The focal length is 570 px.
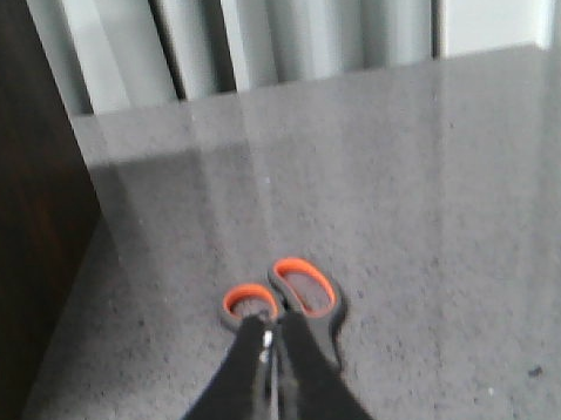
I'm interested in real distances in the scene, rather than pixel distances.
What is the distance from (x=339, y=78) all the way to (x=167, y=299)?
428mm

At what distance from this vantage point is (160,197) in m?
0.534

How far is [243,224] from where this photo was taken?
0.475 metres

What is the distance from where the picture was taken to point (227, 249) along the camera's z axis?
450 millimetres

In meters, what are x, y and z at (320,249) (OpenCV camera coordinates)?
(0.030, 0.030, 0.432)

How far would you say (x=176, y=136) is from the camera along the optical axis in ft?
2.124

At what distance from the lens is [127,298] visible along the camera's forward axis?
16.36 inches

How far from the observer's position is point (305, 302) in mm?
384

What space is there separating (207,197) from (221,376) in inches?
17.28

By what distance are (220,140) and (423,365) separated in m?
0.367

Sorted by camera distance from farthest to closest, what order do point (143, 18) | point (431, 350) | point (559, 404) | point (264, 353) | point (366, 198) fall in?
1. point (143, 18)
2. point (366, 198)
3. point (431, 350)
4. point (559, 404)
5. point (264, 353)

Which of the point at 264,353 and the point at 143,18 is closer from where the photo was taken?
the point at 264,353

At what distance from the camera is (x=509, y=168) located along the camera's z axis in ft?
1.605

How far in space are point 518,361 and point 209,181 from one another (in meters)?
0.322

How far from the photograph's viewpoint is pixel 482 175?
486 mm

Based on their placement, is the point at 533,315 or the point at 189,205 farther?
the point at 189,205

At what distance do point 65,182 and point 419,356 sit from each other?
0.291 metres

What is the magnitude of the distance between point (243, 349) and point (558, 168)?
1.483 feet

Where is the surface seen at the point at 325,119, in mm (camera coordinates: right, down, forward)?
(50, -100, 630)

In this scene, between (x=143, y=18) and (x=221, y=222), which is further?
(x=143, y=18)

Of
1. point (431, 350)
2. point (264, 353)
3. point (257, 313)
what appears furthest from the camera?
point (257, 313)

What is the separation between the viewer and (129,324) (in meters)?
0.391

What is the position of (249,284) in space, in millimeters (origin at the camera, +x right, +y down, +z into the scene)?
(-21, 51, 393)
